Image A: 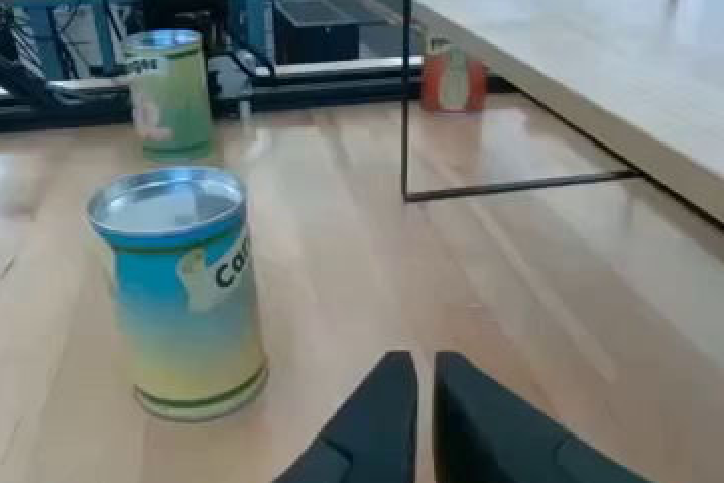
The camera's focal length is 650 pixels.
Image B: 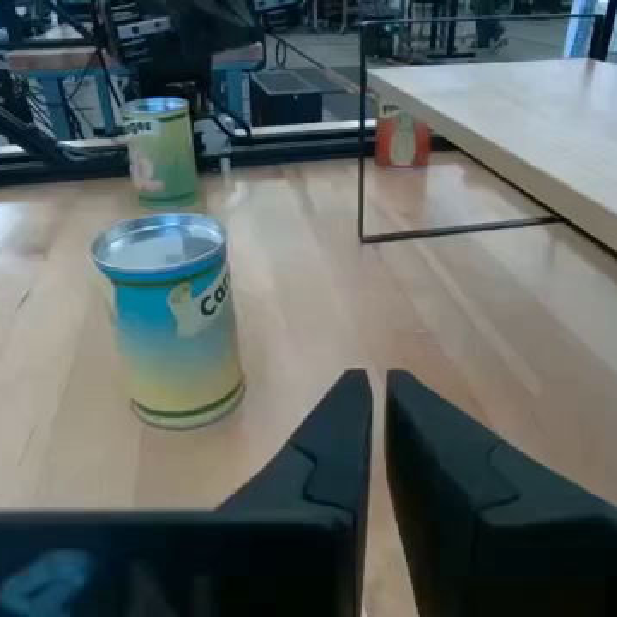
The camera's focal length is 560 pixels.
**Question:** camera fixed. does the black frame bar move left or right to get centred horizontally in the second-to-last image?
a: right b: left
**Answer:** b

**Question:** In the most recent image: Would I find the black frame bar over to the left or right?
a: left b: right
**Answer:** b

